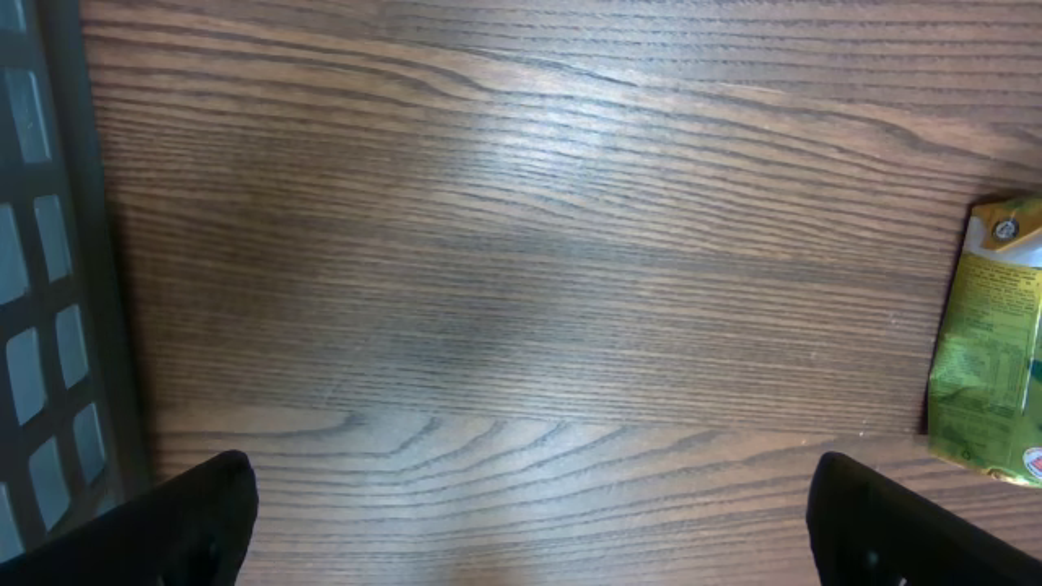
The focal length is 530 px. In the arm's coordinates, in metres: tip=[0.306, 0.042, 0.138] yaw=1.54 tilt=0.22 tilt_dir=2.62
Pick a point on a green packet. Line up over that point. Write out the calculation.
Green packet: pixel (985, 373)
Where the gripper would land: (487, 282)
Error right in the picture ~ 0.238 m
Error up in the picture ~ -0.042 m
Picture right, in the arm's axes = (cos(yaw), sin(yaw)) = (cos(1.54), sin(1.54)) = (0.031, 1.000)
Picture up, in the arm's axes = (-sin(yaw), cos(yaw)) = (-1.000, 0.031)
Move = error right * picture right + error up * picture up = 0.238 * (0.031, 1.000) + (-0.042) * (-1.000, 0.031) = (0.049, 0.237) m
Target = tip + move = (0.306, 0.042) + (0.049, 0.237) = (0.355, 0.279) m
Length of the move = sqrt(0.049**2 + 0.237**2) = 0.242 m
Already lined up (within 0.02 m)? 0.242 >= 0.02, so no
